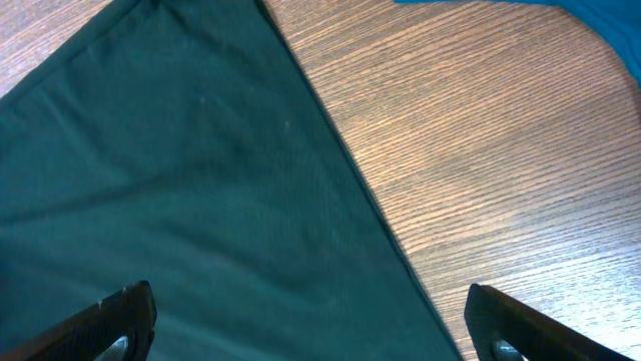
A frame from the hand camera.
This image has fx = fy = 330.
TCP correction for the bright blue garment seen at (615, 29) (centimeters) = right 16.7, up 7.2
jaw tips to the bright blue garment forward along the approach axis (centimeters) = 13.0
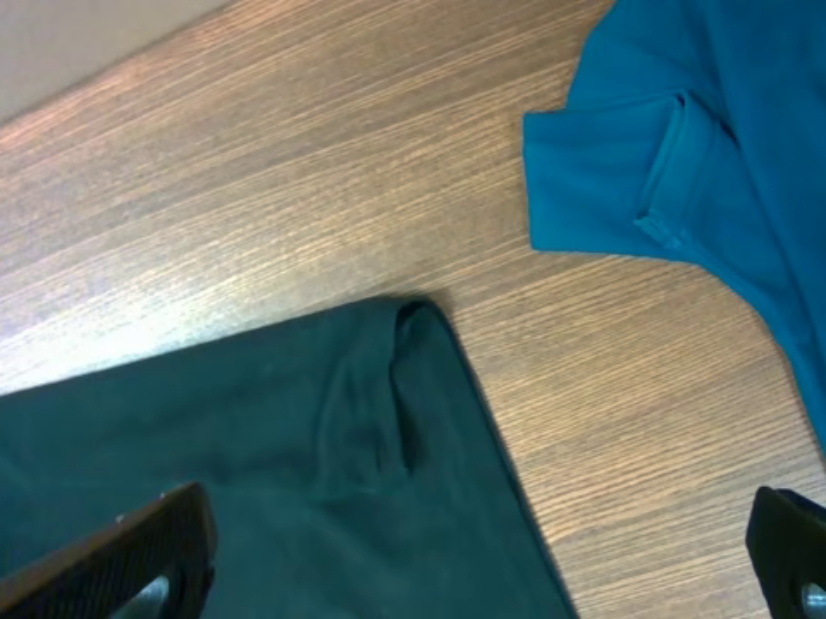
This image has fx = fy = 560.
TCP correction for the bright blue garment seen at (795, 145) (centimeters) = right 16.1, up 2.7
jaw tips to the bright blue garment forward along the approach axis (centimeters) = 23.8
